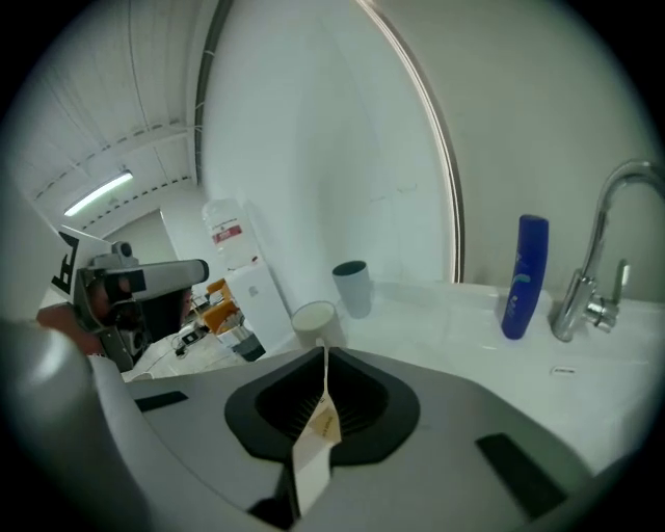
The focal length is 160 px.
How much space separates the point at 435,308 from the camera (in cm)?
29.4

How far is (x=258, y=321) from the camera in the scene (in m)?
1.007

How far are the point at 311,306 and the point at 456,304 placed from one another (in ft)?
0.954

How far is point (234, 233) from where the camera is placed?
0.879 metres

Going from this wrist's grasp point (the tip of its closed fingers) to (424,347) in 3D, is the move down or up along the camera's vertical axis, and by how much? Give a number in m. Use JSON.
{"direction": "down", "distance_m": 0.085}

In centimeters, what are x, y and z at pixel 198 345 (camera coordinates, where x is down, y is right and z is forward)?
(104.7, -177.7, 162.4)

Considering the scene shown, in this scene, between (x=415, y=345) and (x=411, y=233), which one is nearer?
(x=415, y=345)

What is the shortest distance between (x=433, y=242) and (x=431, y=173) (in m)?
0.131

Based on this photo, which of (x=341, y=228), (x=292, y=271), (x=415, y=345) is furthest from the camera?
(x=292, y=271)

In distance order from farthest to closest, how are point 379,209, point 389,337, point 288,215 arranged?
point 288,215 > point 379,209 > point 389,337

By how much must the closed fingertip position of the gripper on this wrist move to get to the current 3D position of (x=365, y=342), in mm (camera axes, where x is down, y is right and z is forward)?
(93, 75, 181)

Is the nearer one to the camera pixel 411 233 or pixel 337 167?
pixel 411 233

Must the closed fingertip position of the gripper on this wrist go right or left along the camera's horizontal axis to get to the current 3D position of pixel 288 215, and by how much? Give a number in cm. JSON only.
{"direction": "left", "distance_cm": 16.8}

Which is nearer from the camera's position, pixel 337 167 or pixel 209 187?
pixel 337 167

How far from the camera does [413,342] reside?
0.249 metres

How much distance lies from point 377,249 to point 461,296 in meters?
0.216

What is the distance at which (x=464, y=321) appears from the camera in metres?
0.231

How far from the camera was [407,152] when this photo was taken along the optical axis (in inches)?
9.21

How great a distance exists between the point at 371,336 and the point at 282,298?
1.000 meters

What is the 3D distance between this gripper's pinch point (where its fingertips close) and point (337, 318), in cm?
15.1

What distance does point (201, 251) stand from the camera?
2.770m

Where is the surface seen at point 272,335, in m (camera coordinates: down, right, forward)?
(0.503, -0.433, 1.088)

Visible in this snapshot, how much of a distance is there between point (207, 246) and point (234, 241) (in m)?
2.820

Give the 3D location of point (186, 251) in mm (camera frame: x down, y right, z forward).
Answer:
(-338, -3011, 2595)

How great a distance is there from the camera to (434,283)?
299 millimetres

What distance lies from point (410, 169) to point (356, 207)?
0.156 meters

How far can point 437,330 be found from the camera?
0.246 m
